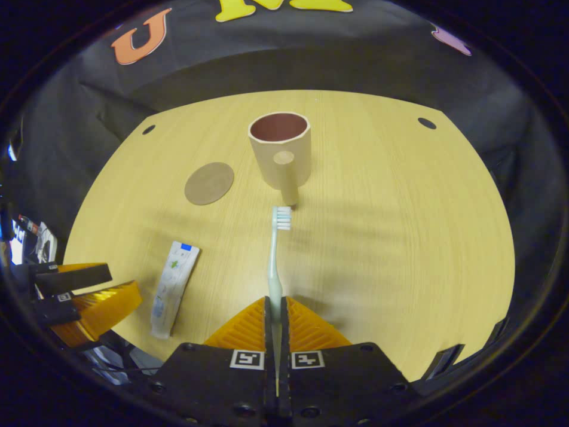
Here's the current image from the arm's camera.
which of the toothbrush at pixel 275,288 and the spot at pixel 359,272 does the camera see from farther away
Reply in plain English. The farther one is the spot at pixel 359,272.
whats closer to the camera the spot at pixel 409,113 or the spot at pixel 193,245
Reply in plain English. Pretty sure it's the spot at pixel 193,245.
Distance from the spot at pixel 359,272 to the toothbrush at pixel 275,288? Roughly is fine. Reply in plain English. Best guess: 0.12 meters.
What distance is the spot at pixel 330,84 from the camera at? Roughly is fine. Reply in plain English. I'd estimate 0.43 meters.
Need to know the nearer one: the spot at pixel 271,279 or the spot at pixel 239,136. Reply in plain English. The spot at pixel 271,279, by the look of it.
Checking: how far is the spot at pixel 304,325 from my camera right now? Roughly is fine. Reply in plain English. That's 0.10 meters.
